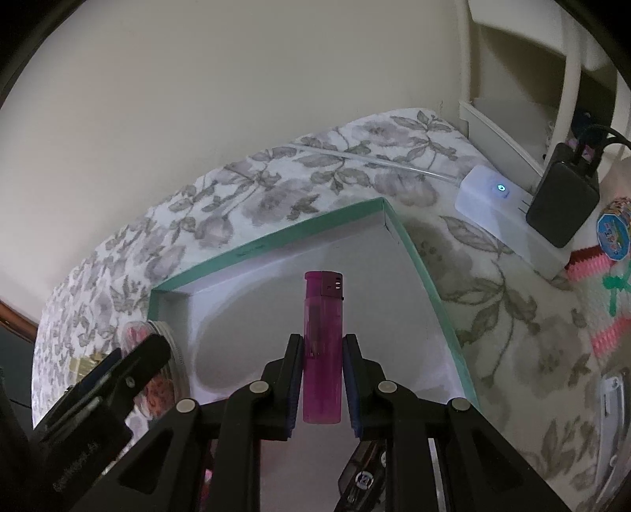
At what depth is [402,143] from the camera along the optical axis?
245 millimetres

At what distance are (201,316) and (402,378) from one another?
0.562ft

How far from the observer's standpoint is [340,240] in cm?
19.6

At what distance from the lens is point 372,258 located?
0.595 feet

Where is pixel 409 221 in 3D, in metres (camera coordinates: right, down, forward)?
(0.075, -0.048, 0.192)

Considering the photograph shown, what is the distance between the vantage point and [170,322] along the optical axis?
0.203 metres

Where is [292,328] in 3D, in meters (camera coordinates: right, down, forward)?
(-0.020, 0.037, 0.172)

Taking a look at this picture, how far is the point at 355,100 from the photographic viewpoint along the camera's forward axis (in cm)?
27.8

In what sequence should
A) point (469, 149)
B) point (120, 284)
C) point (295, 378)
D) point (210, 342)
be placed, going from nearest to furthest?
1. point (295, 378)
2. point (210, 342)
3. point (469, 149)
4. point (120, 284)

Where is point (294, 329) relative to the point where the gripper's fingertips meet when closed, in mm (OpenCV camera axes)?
(-19, 1, 43)

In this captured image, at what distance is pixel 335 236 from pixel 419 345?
0.106m

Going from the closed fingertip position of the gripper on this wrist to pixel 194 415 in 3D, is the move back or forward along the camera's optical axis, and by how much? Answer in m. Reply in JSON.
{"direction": "back", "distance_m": 0.070}

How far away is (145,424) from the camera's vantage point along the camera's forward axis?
0.162 metres

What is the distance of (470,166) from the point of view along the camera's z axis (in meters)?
0.206

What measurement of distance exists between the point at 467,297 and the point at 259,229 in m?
0.194

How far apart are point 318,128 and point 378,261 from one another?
0.787 feet

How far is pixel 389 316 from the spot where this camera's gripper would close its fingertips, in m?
0.055

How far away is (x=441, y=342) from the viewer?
13.8 centimetres

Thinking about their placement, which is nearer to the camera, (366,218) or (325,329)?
(325,329)

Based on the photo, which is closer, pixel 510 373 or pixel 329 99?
pixel 510 373

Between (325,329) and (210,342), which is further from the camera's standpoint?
(210,342)

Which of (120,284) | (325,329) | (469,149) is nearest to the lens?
(325,329)

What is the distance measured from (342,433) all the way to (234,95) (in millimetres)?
387

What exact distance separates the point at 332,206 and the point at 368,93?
21.4cm

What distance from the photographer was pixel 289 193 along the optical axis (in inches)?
9.61

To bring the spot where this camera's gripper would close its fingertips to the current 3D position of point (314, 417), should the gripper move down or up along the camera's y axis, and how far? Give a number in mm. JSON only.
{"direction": "down", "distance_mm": 31}

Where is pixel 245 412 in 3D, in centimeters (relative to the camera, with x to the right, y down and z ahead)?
(-2.2, 4.1, 6.3)
